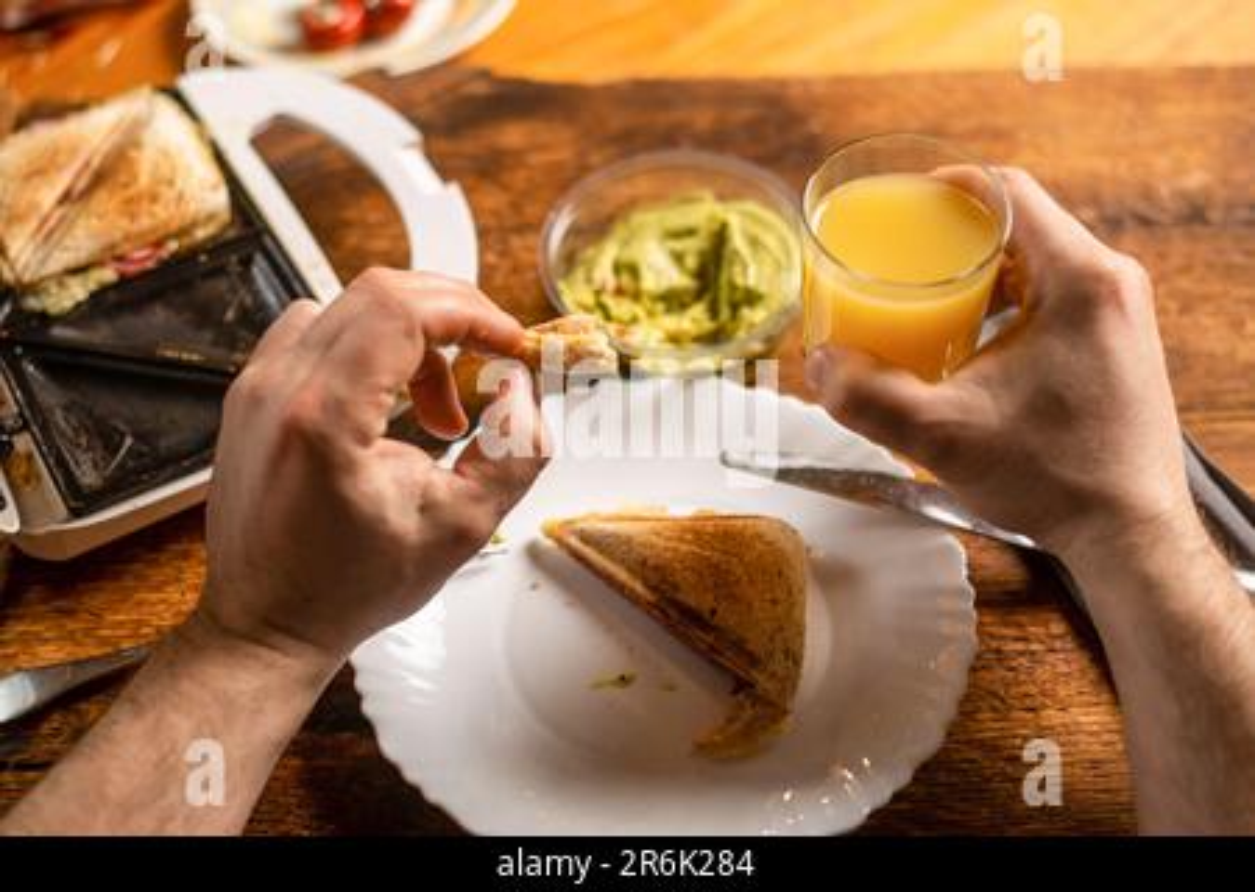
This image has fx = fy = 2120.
Find out if the toasted sandwich at (712, 600) is farther than 50 centimetres from the camera
Return a boolean.

True

is the guacamole behind the white ceramic plate at (634, 742) depth-wise
Return a boolean.

True

Could you estimate how far the glass of orange juice is from the camera?

82.1 centimetres.

depth check: the spot at pixel (93, 146) vs the spot at pixel (751, 720), which is farther

The spot at pixel (93, 146).

The glass bowl at (665, 188) is how far from the camera?

100.9 centimetres.

